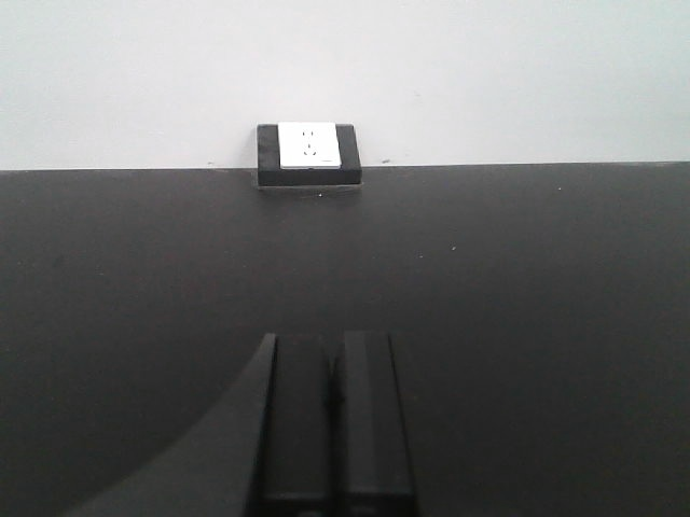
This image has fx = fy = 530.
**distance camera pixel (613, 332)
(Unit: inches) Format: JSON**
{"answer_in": 18}

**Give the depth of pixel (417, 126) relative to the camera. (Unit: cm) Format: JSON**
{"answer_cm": 84}

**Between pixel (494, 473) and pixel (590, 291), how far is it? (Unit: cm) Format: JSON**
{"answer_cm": 27}

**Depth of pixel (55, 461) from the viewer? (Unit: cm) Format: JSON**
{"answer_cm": 30}

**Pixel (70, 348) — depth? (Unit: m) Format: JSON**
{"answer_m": 0.40}

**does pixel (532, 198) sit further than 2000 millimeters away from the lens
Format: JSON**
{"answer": false}

